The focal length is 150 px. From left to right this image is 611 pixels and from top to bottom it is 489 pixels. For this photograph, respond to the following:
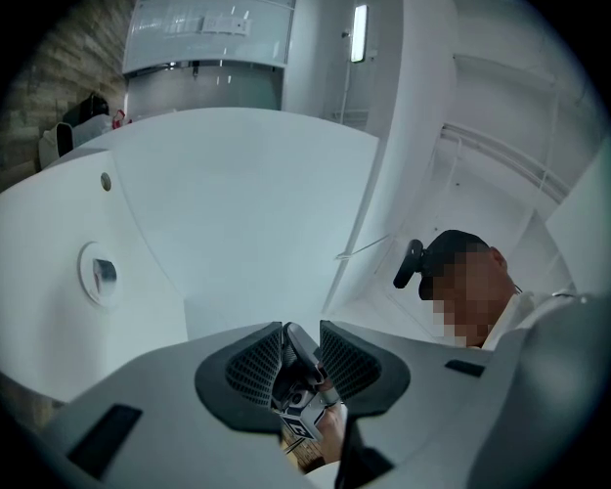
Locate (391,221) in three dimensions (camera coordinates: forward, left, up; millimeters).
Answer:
(1645, -1044, 281)

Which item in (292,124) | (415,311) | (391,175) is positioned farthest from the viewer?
(415,311)

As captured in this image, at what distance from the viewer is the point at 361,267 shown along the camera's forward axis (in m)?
1.826

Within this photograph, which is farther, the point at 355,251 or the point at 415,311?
the point at 415,311

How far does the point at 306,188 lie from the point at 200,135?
0.553 meters

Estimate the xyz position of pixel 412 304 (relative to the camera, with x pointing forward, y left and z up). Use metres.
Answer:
(2.001, -1.729, -0.969)

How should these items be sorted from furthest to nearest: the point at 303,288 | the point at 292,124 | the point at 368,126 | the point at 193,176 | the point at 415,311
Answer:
the point at 415,311
the point at 303,288
the point at 368,126
the point at 292,124
the point at 193,176

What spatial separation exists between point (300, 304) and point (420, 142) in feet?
7.071

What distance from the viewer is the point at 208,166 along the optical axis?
464mm

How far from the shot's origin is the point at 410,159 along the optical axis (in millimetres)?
1149

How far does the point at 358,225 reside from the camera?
4.192ft

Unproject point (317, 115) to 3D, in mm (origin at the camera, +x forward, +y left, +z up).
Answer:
(2158, -219, 2304)

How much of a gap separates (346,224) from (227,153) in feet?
3.252

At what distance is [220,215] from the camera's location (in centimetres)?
59.8

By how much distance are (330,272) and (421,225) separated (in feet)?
4.792

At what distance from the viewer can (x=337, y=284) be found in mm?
1722

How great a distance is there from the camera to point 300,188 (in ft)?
2.506

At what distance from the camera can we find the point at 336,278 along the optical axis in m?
1.707

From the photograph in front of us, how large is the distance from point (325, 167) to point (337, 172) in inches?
4.39

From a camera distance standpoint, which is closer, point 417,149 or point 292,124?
point 292,124

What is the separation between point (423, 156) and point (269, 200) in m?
1.791

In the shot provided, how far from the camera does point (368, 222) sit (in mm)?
1293

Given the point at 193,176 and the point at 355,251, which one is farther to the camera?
the point at 355,251
